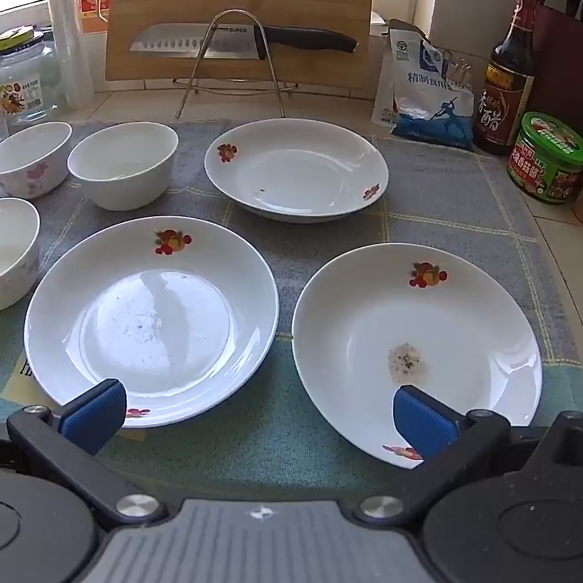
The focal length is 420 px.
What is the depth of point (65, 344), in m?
0.271
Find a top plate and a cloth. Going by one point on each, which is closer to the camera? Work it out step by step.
Top plate: pixel (289, 170), depth ≈ 42.4 cm
Cloth: pixel (267, 444), depth ≈ 24.1 cm
Compare the depths: 24.1 < 42.4
Answer: cloth
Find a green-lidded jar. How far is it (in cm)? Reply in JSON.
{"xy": [549, 158], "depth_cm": 38.3}
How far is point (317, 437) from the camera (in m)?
0.244
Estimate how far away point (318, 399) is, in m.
0.235
